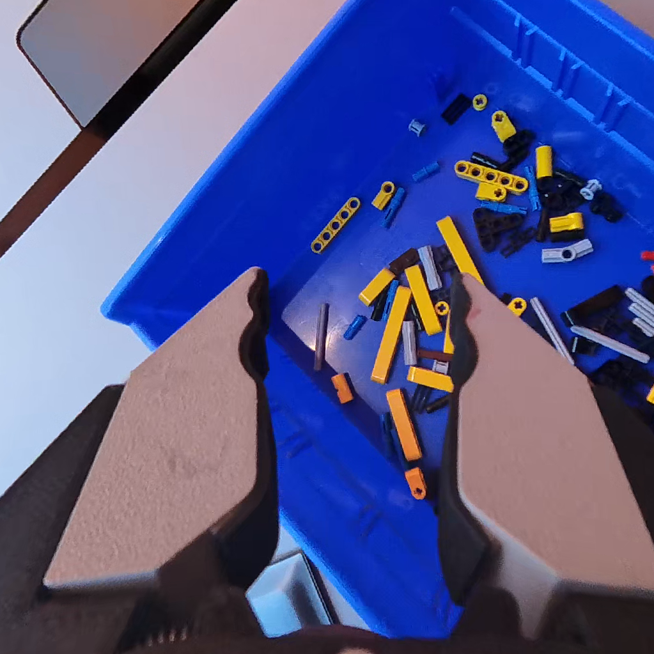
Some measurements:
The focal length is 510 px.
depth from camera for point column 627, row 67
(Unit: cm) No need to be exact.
It's roughly 17 cm from the lens.

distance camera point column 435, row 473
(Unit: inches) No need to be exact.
Looks like 11 in.

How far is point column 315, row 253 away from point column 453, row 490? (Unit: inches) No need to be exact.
Roughly 10 in.

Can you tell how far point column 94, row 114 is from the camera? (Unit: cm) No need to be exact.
It's 36 cm away.

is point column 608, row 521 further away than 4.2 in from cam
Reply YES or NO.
NO

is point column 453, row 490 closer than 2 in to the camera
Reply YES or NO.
NO

